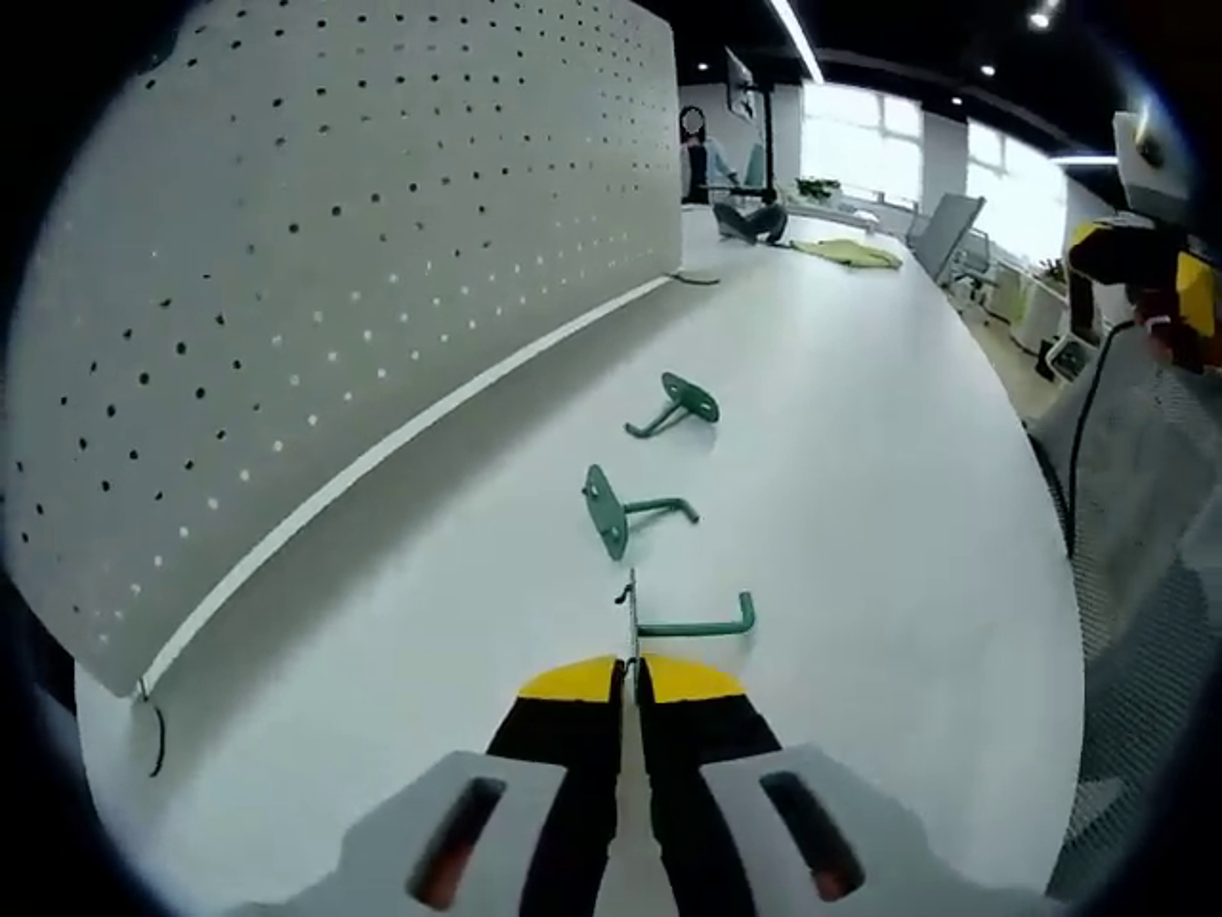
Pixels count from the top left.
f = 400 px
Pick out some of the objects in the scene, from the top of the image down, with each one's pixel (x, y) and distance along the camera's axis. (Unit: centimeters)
office chair: [755, 172], 157.9 cm
green potted plant: [821, 191], 281.1 cm
yellow-green cloth: [848, 253], 68.8 cm

